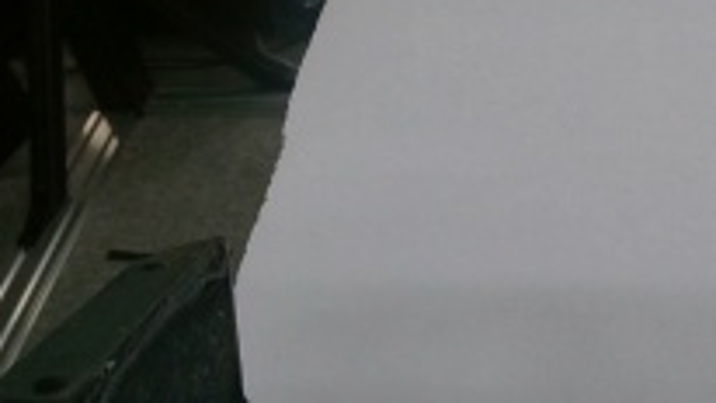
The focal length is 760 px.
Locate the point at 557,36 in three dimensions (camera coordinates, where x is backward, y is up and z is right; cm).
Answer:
(-26.3, 5.8, 7.0)

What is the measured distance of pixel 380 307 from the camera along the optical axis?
189 mm

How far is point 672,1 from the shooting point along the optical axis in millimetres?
269

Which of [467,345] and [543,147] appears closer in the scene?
[467,345]

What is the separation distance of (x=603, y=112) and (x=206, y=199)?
33.03 inches

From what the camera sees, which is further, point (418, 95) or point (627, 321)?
point (418, 95)

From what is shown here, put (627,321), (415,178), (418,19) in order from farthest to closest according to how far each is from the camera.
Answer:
1. (418,19)
2. (415,178)
3. (627,321)

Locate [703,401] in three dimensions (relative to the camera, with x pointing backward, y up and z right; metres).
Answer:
(-0.153, -0.043, 0.075)

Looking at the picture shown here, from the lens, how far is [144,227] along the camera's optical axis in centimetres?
99.8

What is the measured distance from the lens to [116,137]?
113.9 centimetres

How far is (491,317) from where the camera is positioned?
0.593 ft

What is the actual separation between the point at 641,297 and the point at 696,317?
0.014 m

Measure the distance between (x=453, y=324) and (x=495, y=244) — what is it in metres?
0.028

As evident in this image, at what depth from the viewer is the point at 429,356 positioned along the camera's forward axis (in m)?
0.176

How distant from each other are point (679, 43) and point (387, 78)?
100 millimetres

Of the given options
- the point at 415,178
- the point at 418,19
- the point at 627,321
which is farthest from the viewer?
the point at 418,19

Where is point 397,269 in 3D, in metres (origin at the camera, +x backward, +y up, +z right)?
(-0.198, -0.018, 0.011)

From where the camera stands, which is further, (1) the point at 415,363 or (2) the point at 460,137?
(2) the point at 460,137

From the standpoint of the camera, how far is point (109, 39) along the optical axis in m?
1.055

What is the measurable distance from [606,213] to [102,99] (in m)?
1.009

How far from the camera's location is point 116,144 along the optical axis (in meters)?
1.134

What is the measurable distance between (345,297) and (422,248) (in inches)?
0.97

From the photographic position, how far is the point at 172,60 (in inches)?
45.63
